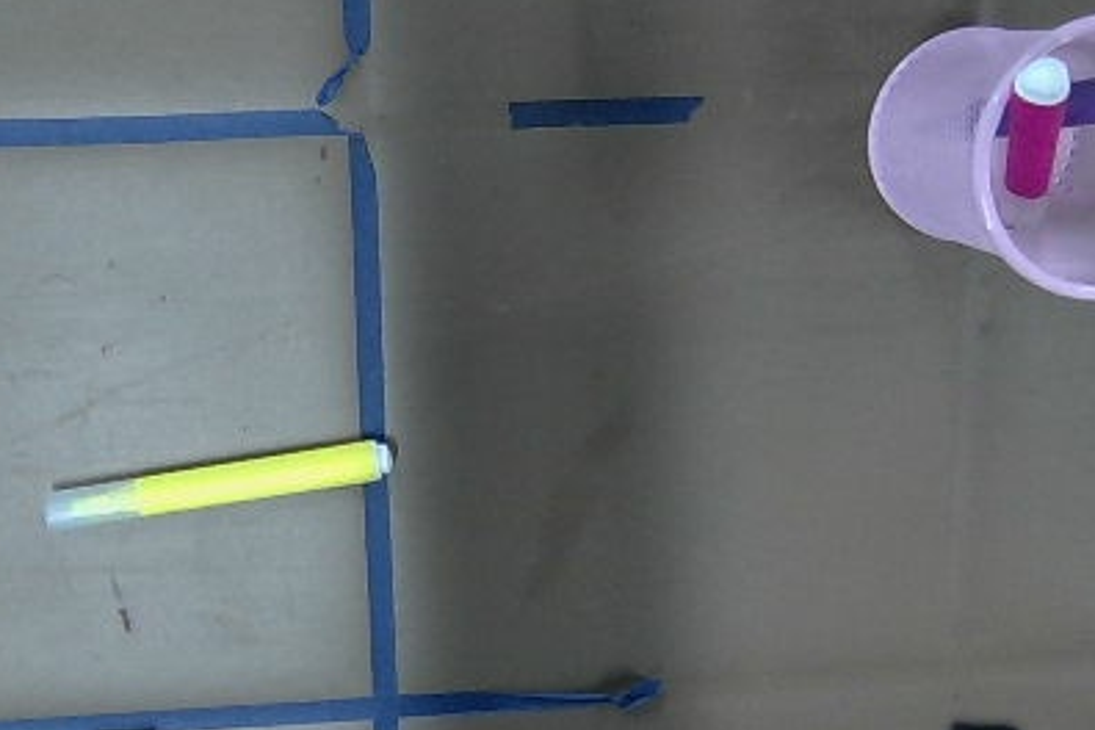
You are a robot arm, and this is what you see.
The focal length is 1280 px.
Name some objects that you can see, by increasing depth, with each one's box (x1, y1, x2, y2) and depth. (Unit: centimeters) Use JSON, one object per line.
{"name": "purple marker", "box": [1004, 55, 1070, 199], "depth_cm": 38.7}
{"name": "yellow marker", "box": [44, 440, 393, 528], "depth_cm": 49.7}

